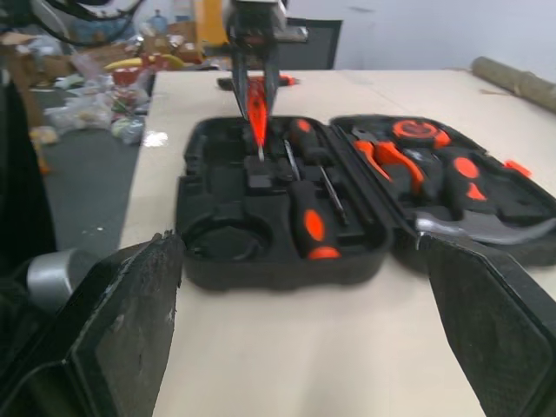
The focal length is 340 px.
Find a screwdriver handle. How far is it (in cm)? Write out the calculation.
Pixel: (314, 236)
Opposite edges: (292, 227), (324, 217)
Size in the image = sqrt((324 - 292)**2 + (227 - 217)**2) = 34 px
Physical size ~ 2.5 cm
Distance from the camera = focal length * physical size / size in the image = 340 * 2.5 / 34 = 25.0 cm
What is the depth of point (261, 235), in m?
0.245
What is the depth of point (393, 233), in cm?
23.4
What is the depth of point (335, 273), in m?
0.215
